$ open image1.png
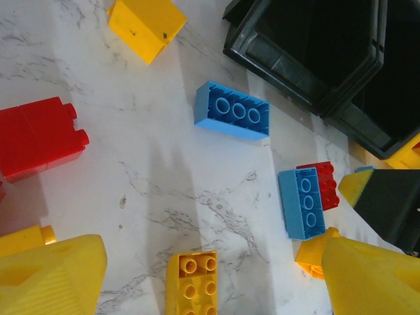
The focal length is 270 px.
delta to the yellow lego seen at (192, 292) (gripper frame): Left by 1 cm; down by 9 cm; forward by 5 cm
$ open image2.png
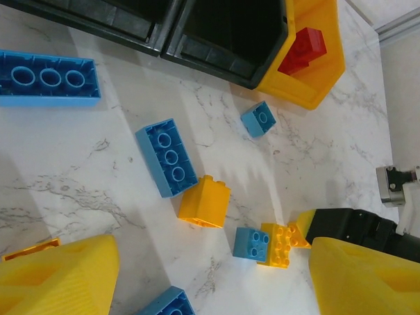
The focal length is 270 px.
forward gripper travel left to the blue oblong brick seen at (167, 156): 15 cm
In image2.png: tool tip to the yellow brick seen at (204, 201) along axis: 13 cm
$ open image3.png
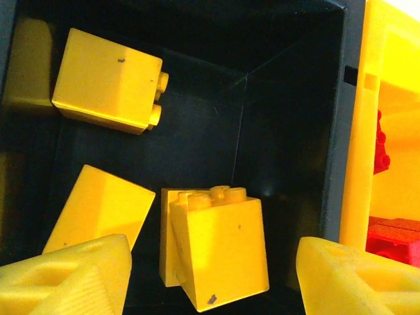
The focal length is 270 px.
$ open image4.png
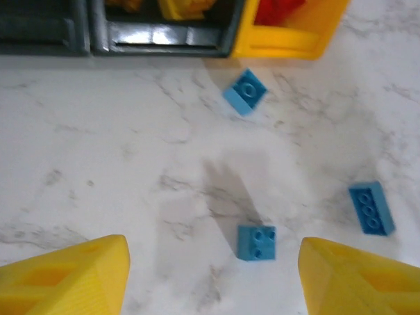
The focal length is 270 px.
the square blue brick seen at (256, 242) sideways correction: Right by 4 cm
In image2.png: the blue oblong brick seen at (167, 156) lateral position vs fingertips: Left by 4 cm
